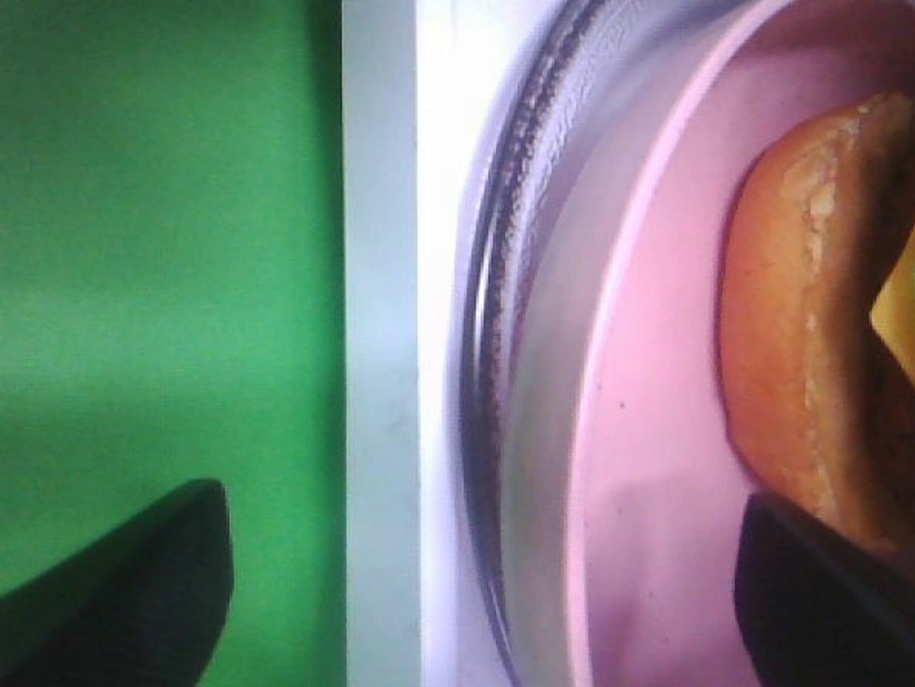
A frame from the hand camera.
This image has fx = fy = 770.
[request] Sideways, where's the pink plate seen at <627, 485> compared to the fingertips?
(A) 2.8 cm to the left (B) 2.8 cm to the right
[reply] B
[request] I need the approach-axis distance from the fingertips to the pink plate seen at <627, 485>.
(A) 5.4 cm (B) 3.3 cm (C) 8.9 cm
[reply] B
